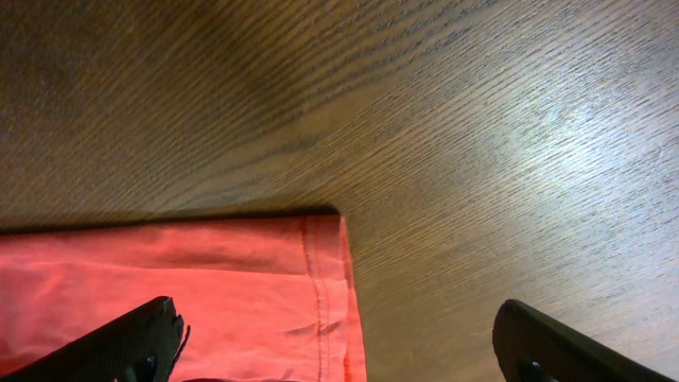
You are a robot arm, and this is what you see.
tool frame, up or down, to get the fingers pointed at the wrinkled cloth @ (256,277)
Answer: down
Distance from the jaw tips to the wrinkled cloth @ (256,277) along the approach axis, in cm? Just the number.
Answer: 8.7
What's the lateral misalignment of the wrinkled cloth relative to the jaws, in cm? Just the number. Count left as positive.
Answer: +4.7
